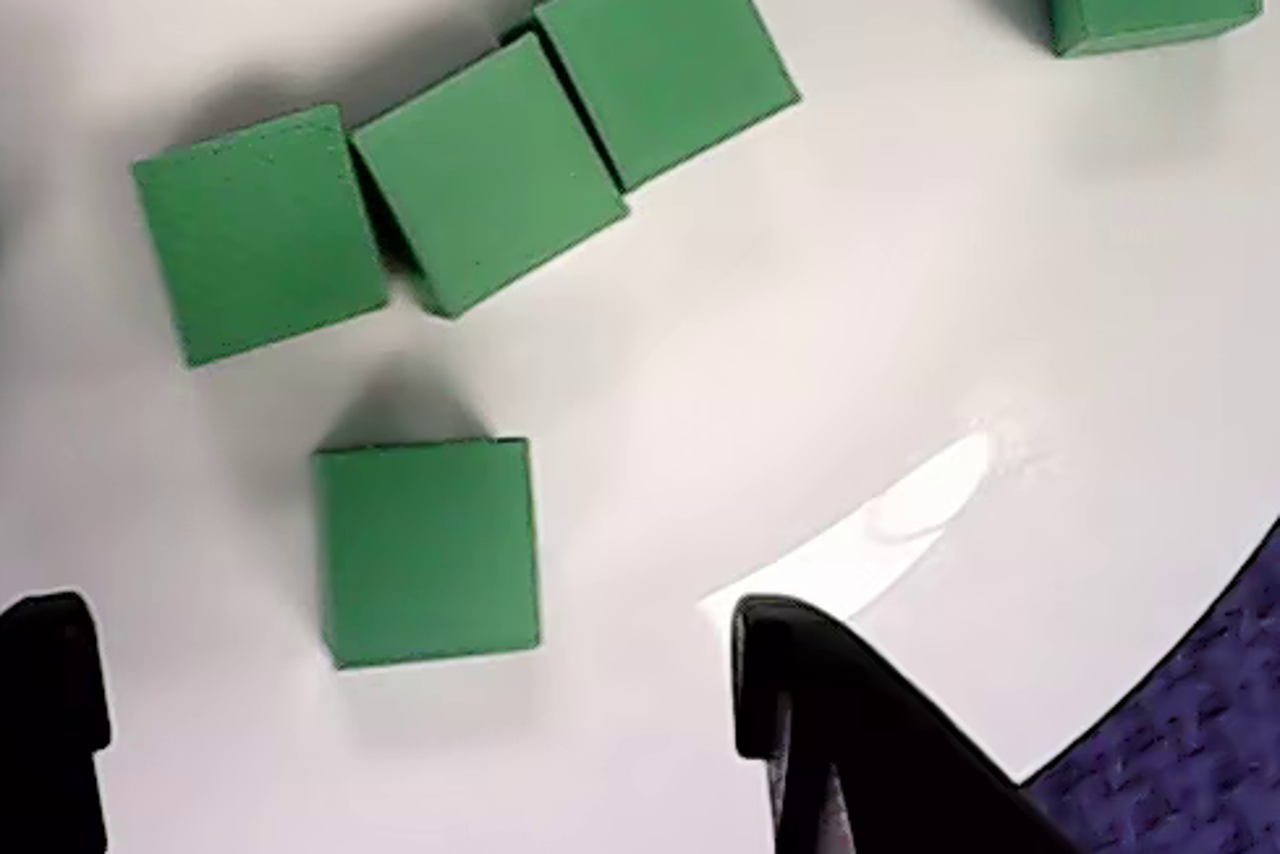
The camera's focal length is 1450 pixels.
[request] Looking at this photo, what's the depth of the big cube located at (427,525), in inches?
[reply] The camera is 6.1 in from the big cube located at (427,525).
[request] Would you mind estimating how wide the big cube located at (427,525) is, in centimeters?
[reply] I'd estimate 2.3 cm.
